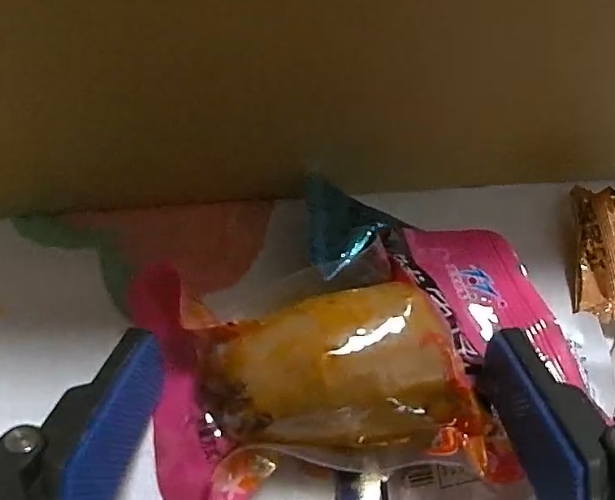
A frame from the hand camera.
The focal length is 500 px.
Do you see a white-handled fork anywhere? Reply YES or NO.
NO

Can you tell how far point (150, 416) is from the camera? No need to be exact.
roughly 11 centimetres

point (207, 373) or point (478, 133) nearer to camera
point (207, 373)

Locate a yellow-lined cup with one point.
This image doesn't seem to have a yellow-lined cup in it.

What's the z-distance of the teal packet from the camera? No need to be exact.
roughly 14 centimetres

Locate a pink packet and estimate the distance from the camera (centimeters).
(461, 291), 13 centimetres

